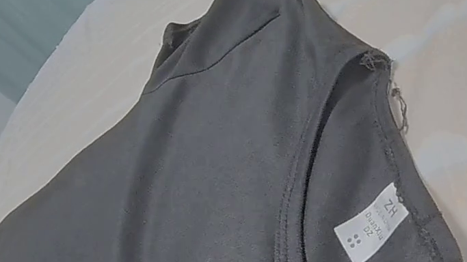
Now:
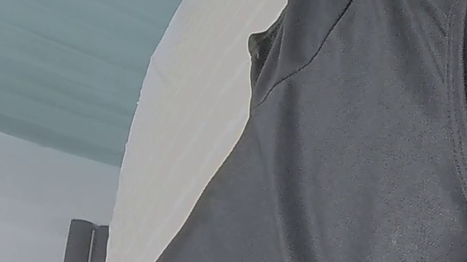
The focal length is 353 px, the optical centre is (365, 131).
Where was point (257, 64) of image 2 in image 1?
[165, 53]
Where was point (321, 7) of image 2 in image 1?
[238, 21]
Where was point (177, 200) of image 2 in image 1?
[50, 158]
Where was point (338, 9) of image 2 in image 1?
[249, 28]
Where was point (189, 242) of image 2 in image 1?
[45, 204]
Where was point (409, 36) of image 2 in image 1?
[292, 76]
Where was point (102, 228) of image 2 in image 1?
out of view
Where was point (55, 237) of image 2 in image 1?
out of view
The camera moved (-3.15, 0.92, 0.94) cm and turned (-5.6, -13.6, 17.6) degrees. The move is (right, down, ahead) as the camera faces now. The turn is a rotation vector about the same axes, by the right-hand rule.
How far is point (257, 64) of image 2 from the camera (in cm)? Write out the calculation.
Match in image 1: (165, 53)
Lens distortion: too large to triangulate
Depth: about 34.3 cm
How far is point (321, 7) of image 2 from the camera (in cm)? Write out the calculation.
Match in image 1: (238, 21)
Lens distortion: too large to triangulate
Depth: about 28.3 cm
